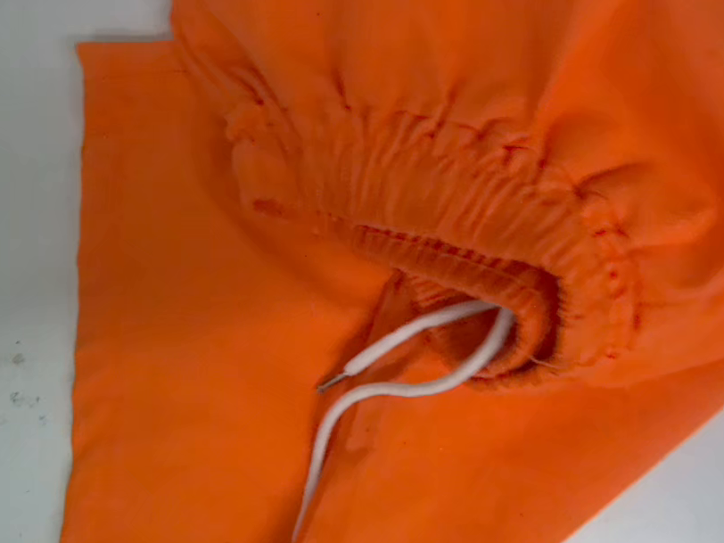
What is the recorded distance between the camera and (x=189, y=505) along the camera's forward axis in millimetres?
249

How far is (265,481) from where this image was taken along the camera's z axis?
24.9 centimetres

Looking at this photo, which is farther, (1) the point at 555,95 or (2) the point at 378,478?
(2) the point at 378,478

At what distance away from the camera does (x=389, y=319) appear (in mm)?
249

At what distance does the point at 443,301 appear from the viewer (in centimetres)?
24.1

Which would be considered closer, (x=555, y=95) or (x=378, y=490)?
(x=555, y=95)

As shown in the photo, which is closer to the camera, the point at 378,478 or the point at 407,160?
the point at 407,160

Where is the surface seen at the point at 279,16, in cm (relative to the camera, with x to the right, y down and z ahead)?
(-3.0, -8.9, 23.3)

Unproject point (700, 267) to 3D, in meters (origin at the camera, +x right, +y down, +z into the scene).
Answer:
(0.116, -0.001, 0.197)

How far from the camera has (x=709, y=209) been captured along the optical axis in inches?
7.76

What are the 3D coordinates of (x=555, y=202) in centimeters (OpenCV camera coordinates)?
(6.5, -2.1, 19.7)

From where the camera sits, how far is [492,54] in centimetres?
20.8

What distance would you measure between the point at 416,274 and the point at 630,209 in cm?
7.9

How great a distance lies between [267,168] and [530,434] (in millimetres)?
152

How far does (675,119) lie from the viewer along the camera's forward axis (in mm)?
200

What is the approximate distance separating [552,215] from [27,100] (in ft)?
0.749

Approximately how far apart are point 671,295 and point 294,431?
15.5 centimetres

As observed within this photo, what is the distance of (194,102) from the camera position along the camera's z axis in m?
0.268

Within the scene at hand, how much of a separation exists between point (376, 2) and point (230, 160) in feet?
0.288

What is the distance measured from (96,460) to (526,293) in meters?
0.185

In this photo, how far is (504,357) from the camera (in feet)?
0.750
